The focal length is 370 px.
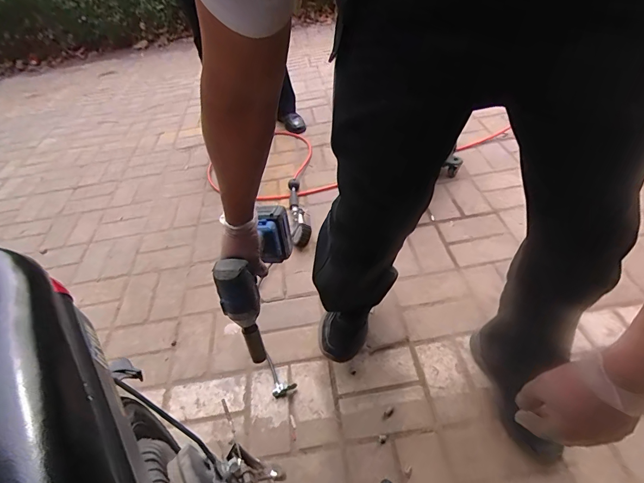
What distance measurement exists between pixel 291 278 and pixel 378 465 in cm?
51.6

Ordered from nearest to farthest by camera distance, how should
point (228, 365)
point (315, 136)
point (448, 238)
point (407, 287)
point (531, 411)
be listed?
point (531, 411), point (228, 365), point (407, 287), point (448, 238), point (315, 136)

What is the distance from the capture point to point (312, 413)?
792mm

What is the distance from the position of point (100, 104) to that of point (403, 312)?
6.505ft

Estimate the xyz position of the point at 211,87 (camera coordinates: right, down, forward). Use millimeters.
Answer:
(-124, -172, 409)

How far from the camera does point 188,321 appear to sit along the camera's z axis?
996mm

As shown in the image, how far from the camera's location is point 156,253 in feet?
3.90

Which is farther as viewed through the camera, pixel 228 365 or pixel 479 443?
pixel 228 365

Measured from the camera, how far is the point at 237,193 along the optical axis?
0.51 metres

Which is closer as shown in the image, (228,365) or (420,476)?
(420,476)

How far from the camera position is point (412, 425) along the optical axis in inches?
29.70

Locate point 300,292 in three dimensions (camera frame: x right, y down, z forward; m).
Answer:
(-0.061, 0.142, 1.035)

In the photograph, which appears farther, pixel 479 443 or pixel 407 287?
pixel 407 287

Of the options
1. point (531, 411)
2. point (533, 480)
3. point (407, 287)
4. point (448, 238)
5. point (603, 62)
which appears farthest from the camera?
point (448, 238)

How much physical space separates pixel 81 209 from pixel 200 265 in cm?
60.5

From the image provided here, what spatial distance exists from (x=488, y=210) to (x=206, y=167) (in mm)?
1075

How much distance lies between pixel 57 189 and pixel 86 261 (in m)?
0.47

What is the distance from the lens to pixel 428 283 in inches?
39.55

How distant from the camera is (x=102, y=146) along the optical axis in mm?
1659

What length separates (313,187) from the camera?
52.96 inches

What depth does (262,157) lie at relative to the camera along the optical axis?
51.2cm

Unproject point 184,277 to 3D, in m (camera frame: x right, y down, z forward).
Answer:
(-0.414, 0.108, 1.105)

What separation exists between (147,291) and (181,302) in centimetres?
12.6
